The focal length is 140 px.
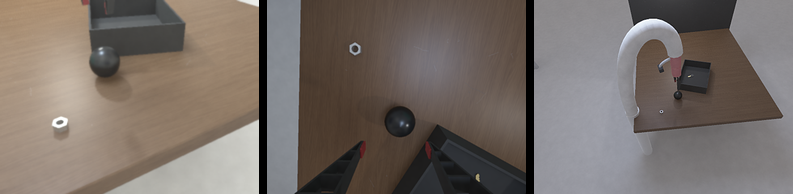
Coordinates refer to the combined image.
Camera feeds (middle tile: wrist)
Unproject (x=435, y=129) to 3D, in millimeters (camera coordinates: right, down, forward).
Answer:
(79, 64, 278)

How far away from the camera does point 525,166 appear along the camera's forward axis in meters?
0.29

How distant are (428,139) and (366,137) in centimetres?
12.8

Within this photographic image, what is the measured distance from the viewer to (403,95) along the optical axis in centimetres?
27.4

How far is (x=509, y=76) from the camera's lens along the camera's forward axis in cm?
26.1

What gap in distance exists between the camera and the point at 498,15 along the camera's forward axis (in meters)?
0.24

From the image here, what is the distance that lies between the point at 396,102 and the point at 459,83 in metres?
0.13

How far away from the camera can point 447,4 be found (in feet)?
0.80

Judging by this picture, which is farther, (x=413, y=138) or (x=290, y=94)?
(x=290, y=94)

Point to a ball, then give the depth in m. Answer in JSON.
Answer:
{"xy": [399, 121], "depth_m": 0.227}

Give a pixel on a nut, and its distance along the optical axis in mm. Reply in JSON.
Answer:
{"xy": [352, 49], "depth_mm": 255}

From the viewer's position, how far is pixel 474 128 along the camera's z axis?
28.2cm

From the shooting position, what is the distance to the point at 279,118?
101.8 cm

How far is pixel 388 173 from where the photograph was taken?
0.31 m

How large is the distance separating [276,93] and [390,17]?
1.12m

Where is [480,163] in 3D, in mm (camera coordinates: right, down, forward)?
(177, 140, 292)

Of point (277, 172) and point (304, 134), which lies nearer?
point (304, 134)

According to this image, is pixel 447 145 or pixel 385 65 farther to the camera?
pixel 447 145

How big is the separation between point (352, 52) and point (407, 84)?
0.384 ft
